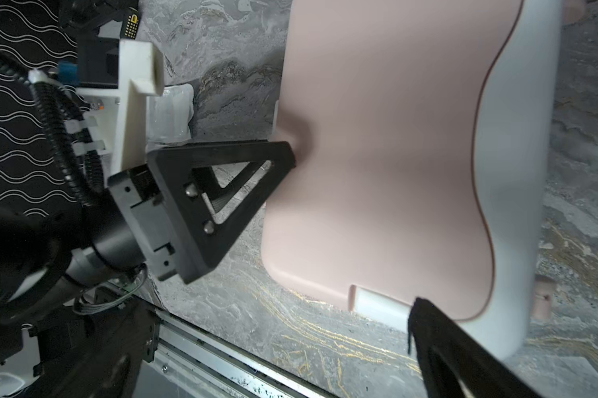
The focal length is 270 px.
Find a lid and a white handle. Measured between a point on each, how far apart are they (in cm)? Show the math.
Lid: at (387, 137), depth ≈ 17.8 cm
White handle: at (511, 137), depth ≈ 14.6 cm
Difference across the image ≈ 5.6 cm
Depth difference = 17.8 - 14.6 = 3.2 cm
Total distance = sqrt(difference across the image^2 + depth difference^2) = sqrt(5.6^2 + 3.2^2) = 6.4 cm
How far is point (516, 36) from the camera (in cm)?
14.4
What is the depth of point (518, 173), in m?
0.145
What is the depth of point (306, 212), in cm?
20.5
